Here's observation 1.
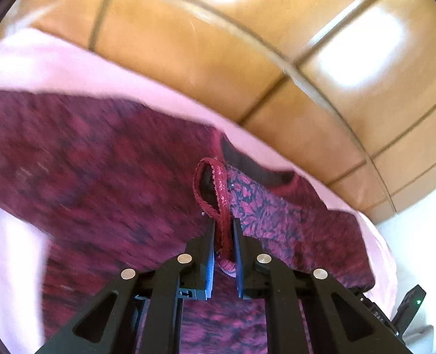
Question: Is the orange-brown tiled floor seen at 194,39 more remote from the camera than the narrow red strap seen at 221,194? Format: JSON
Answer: {"value": true}

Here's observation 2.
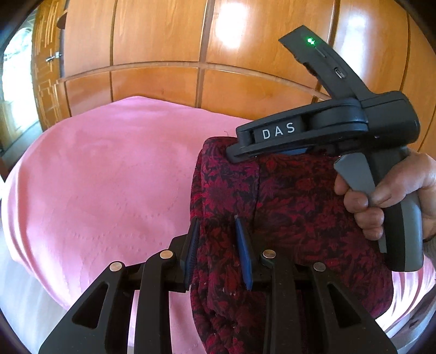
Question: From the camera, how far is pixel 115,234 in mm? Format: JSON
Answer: {"value_mm": 151}

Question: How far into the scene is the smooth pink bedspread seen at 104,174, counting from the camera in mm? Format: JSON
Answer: {"value_mm": 213}

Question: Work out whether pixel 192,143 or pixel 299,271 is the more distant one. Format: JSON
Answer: {"value": "pixel 192,143"}

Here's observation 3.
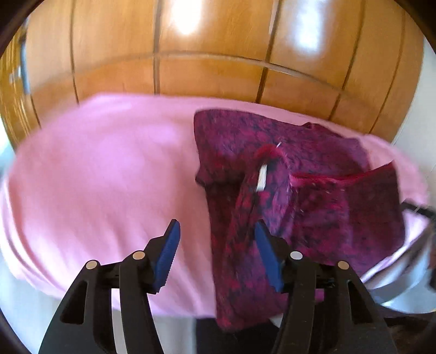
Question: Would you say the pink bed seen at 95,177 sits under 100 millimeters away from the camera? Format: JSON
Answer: {"value": false}

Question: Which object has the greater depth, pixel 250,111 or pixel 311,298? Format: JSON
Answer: {"value": "pixel 250,111"}

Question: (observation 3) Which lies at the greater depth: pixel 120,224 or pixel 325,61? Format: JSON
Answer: {"value": "pixel 325,61"}

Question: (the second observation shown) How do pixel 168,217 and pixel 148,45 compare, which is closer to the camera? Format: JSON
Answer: {"value": "pixel 168,217"}

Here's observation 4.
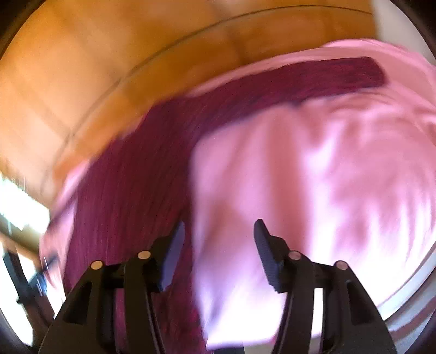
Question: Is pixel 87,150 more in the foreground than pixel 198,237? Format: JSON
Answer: {"value": false}

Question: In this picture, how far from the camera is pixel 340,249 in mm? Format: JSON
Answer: {"value_mm": 104}

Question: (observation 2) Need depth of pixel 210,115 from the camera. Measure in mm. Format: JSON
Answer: {"value_mm": 439}

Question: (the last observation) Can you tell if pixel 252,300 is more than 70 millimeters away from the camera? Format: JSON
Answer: {"value": true}

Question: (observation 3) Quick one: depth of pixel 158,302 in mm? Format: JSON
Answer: {"value_mm": 118}

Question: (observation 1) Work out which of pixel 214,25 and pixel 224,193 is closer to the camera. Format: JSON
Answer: {"value": "pixel 224,193"}

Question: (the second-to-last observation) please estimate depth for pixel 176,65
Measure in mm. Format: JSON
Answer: {"value_mm": 417}

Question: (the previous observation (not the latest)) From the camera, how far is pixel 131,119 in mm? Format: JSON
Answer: {"value_mm": 338}

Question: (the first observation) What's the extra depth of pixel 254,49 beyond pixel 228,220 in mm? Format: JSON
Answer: {"value_mm": 126}

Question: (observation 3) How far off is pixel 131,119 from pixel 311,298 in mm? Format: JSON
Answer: {"value_mm": 424}

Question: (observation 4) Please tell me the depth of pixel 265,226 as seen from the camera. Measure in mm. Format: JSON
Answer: {"value_mm": 102}

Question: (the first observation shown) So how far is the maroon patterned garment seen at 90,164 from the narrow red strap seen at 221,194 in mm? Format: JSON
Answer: {"value_mm": 108}

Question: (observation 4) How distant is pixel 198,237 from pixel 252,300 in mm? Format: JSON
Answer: {"value_mm": 85}

